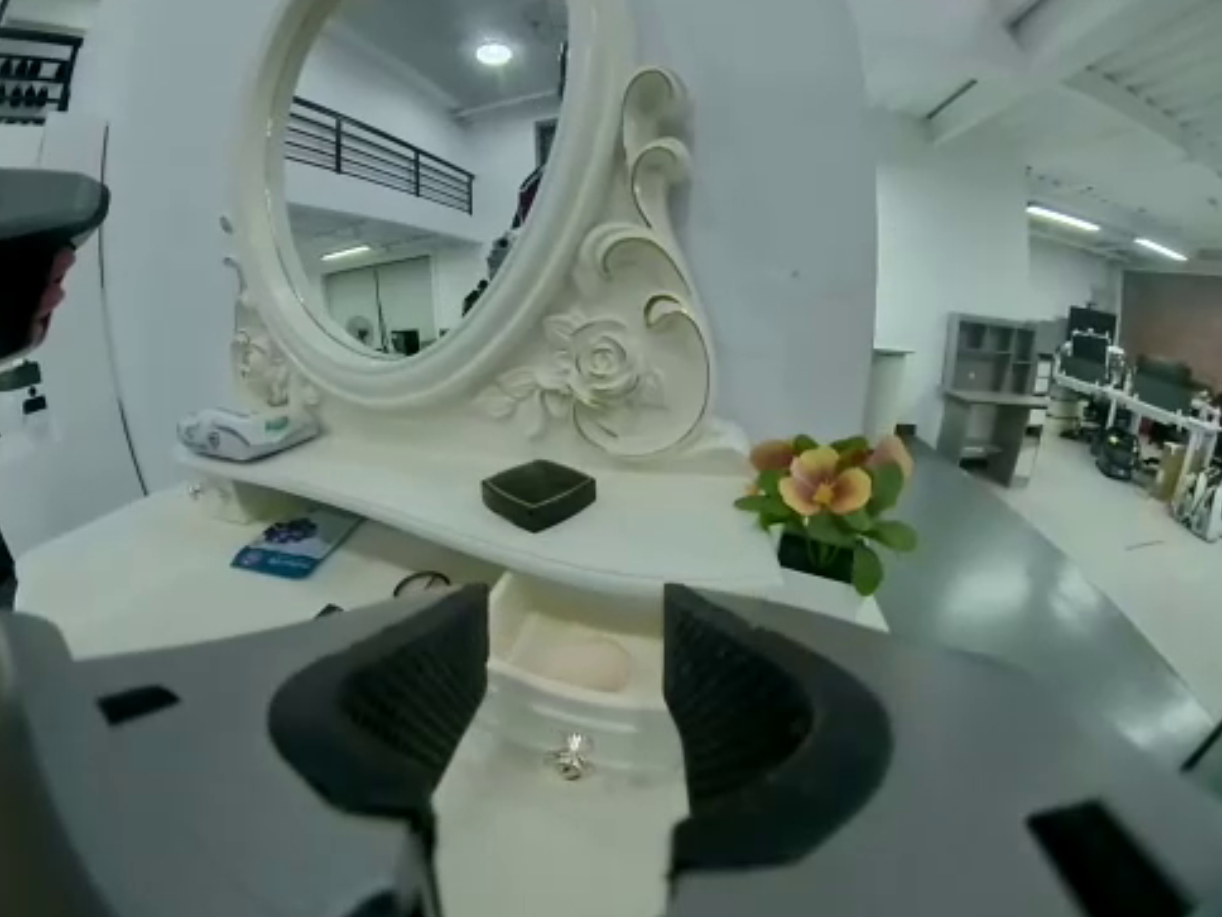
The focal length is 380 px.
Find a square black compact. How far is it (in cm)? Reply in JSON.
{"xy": [539, 493], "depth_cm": 25.8}
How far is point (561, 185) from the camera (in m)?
0.270
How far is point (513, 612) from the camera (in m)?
0.222
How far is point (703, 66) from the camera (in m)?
0.244
